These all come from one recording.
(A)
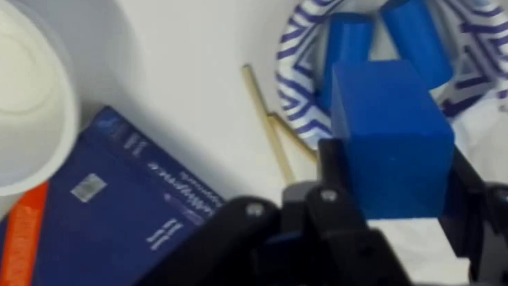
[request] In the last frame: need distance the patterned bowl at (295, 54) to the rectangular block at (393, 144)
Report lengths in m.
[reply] approx 0.189 m
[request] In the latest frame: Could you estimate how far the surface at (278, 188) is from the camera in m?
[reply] Depth: 0.413 m.
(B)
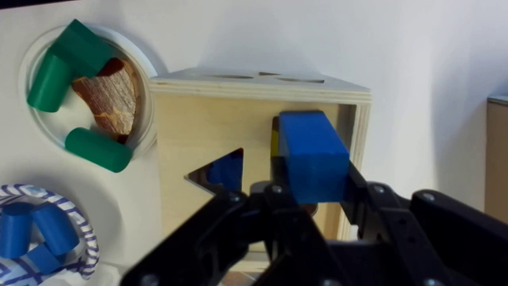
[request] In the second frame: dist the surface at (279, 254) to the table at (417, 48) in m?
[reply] About 0.296 m.
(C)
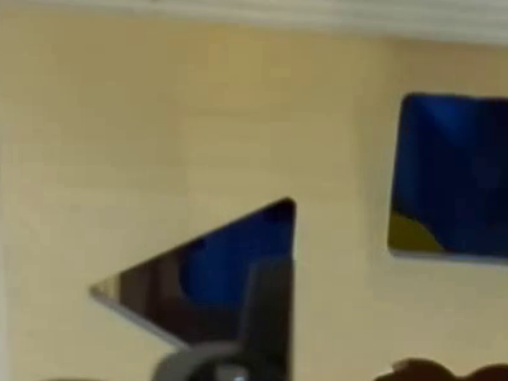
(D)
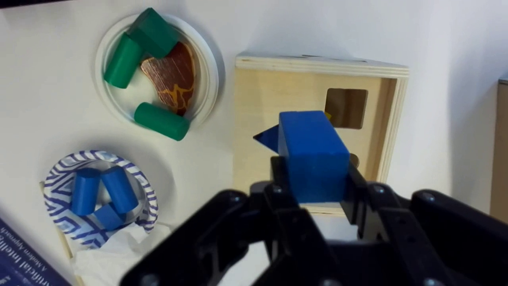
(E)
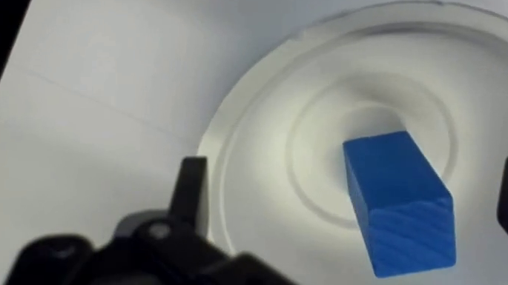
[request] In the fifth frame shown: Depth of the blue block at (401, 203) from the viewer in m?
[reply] Approximately 0.204 m.
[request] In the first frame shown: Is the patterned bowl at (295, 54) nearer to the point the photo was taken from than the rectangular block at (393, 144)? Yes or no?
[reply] No.
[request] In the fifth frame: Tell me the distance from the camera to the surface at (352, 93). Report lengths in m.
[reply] It's 0.255 m away.
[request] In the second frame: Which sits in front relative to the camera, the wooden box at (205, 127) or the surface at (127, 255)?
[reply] The wooden box at (205, 127) is in front.
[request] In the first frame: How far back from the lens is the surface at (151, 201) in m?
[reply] I'd say 0.392 m.
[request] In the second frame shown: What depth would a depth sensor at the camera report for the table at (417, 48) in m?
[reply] 0.306 m.
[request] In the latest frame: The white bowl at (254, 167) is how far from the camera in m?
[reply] That's 0.262 m.
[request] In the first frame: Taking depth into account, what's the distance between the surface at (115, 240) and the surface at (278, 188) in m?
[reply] It's about 0.134 m.
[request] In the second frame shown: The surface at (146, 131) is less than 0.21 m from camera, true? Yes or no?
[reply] No.
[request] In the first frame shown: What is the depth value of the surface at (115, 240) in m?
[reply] Estimated at 0.409 m.
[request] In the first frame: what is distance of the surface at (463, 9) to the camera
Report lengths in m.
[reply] It's 0.302 m away.
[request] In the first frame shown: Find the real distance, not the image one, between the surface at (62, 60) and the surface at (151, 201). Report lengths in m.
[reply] I'd say 0.122 m.
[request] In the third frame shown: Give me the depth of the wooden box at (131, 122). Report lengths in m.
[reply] It's roughly 0.179 m from the lens.
